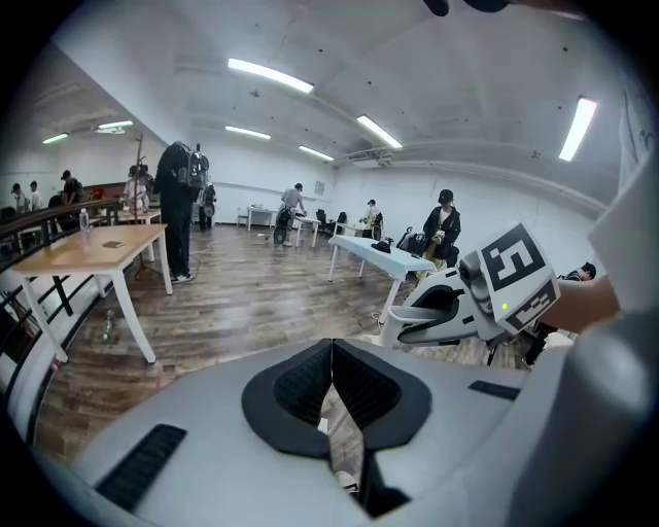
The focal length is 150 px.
* **the surface at x=365, y=290 → the surface at x=407, y=137 length:** 4.03 m
* **the surface at x=302, y=194 → the surface at x=253, y=187 length:** 1.85 m
* **the surface at x=327, y=208 → the surface at x=201, y=187 length:** 5.64 m
* **foreground pick, the surface at x=407, y=137 vs the surface at x=253, y=187:** the surface at x=407, y=137
